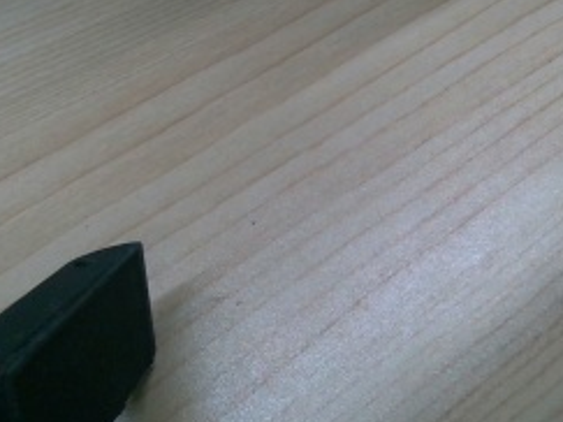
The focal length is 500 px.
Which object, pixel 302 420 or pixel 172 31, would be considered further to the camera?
pixel 172 31

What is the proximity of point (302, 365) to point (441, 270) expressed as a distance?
3.7 cm

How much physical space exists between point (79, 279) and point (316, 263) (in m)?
0.053

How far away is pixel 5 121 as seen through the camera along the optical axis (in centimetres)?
14.5

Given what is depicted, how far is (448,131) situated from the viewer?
13.0cm

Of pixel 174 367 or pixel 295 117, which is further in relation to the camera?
pixel 295 117

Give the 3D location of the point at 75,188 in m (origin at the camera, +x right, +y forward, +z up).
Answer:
(-0.051, 0.132, 0.005)

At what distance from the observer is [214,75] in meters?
0.148

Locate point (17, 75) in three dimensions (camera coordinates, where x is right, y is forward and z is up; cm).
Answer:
(-7.5, 15.4, 3.9)

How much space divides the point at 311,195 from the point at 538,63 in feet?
0.258

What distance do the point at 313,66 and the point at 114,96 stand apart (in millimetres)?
56

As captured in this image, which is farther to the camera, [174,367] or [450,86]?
[450,86]

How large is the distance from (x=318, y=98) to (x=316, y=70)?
0.011m

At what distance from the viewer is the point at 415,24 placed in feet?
0.498

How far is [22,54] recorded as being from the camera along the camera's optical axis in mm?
158

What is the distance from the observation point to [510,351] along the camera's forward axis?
0.100m

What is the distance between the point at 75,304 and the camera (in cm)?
7.0

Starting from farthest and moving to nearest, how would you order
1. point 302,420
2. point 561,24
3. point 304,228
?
point 561,24 > point 304,228 > point 302,420

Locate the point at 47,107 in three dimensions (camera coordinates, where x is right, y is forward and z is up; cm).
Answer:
(-6.4, 14.7, 2.8)

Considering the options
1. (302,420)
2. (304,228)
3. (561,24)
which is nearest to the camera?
(302,420)

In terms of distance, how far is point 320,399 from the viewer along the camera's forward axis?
0.099 m

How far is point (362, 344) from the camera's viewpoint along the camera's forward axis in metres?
0.104

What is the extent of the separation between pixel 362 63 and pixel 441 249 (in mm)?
62
